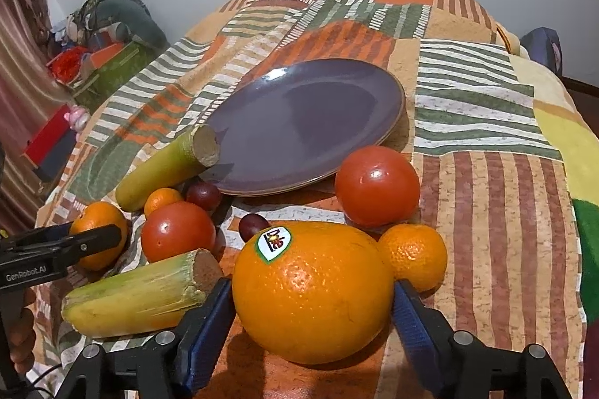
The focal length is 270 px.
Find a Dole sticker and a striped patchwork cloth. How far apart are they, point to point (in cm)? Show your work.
Dole sticker: at (274, 241), depth ≈ 9.3 cm
Striped patchwork cloth: at (532, 209), depth ≈ 13.6 cm
Offset in the image plane ≈ 15.8 cm
Depth offset = 13.6 − 9.3 = 4.3 cm
Distance = √(offset in the image plane² + depth offset²) = √(15.8² + 4.3²) = 16.4 cm
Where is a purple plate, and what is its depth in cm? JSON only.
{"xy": [286, 131], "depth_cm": 23.0}
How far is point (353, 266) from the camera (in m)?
0.09
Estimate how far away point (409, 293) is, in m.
0.09
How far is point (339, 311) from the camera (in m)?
0.08
